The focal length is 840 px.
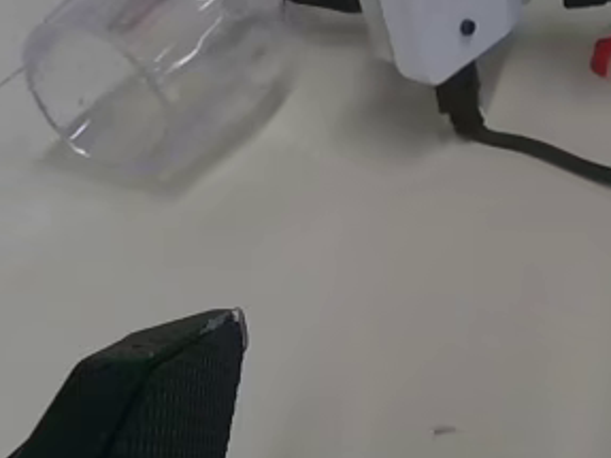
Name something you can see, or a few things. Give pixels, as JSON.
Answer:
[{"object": "glass", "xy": [156, 45]}]

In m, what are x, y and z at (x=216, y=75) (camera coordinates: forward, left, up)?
(0.330, 0.032, 0.057)

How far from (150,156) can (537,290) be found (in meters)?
0.158

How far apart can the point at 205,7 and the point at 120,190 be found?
73 millimetres

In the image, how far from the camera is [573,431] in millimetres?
213

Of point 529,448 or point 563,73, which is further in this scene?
point 563,73

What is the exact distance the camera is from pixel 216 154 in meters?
0.332

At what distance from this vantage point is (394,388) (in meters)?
0.232

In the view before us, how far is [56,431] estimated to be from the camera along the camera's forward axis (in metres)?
0.073

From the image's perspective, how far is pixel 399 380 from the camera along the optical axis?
0.769 ft

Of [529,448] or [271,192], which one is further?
[271,192]

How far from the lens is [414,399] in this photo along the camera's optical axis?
0.228 meters

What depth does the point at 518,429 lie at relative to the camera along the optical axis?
0.216 m

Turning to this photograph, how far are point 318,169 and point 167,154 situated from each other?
2.34 inches

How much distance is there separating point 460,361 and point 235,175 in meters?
0.123

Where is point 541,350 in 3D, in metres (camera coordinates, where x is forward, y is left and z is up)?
(0.236, -0.068, -0.035)

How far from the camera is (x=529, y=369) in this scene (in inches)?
9.10
